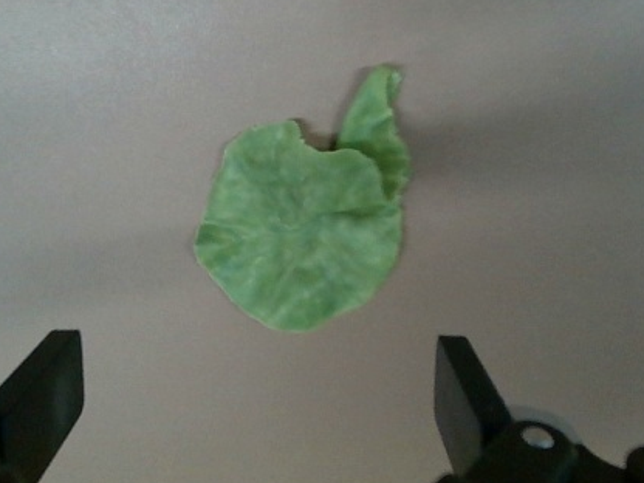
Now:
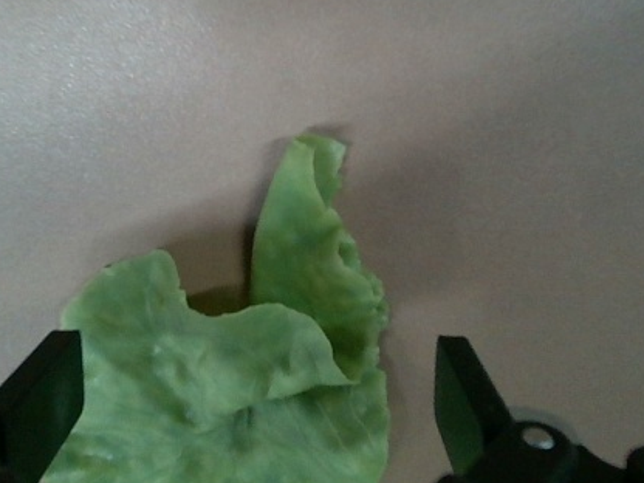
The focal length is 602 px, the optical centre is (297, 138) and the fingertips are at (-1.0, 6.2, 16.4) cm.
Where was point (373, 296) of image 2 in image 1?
[405, 159]
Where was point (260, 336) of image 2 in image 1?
[342, 168]
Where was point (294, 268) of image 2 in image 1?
[364, 135]
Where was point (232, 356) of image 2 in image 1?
[324, 178]
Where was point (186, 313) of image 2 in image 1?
[301, 151]
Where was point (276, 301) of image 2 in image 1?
[354, 148]
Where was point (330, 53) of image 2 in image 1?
[403, 27]
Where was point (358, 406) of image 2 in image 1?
[385, 226]
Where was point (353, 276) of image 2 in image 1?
[397, 144]
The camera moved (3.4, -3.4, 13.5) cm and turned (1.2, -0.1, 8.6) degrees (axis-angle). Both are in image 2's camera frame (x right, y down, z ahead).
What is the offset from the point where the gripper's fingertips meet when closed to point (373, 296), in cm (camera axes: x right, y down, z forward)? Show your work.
In image 1: (405, 159)
Lens distortion: small
With the camera's turn undone = (405, 159) rotated by (-1.2, 0.1, -8.6) degrees = (409, 155)
Parallax in y = 155 − 296 = -141 px
Pixels from centre = 155 − 138 = 17 px
Depth = (focal length × move down − pixels from centre × move ahead) / parallax = (602 × (-3.4) − 17 × 13.5) / (-141) = (-2046.8 − 229.5) / (-141) = -2276.3 / (-141) = 16.1 cm
Right of the camera = (x − centre x) × depth / focal length = (373 − 297) × 16.1 / 602 = 2.0 cm
Down from the camera = (y − centre y) × depth / focal length = (296 − 138) × 16.1 / 602 = 4.2 cm
From the fingertips = (right, down, depth) − fingertips = (2.0, 4.2, 16.1) − (-1.0, 6.2, 16.4) = (3.0, -2.0, -0.3) cm
Would closing now pinch that exact spot? no
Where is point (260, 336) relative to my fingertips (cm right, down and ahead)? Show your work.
In image 1: (342, 168)
Lens distortion: small
With the camera's turn undone = (342, 168) rotated by (-1.2, 0.1, -8.6) degrees = (348, 173)
Parallax in y = 173 − 336 = -163 px
Pixels from centre = 173 − 138 = 35 px
Depth = (focal length × move down − pixels from centre × move ahead) / parallax = (602 × (-3.4) − 35 × 13.5) / (-163) = (-2046.8 − 472.5) / (-163) = -2519.3 / (-163) = 15.5 cm
Right of the camera = (x − centre x) × depth / focal length = (260 − 297) × 15.5 / 602 = -1.0 cm
Down from the camera = (y − centre y) × depth / focal length = (336 − 138) × 15.5 / 602 = 5.1 cm
From the fingertips = (right, down, depth) − fingertips = (-1.0, 5.1, 15.5) − (-1.0, 6.2, 16.4) = (0.0, -1.1, -0.9) cm
Would closing now pinch that exact spot? maybe
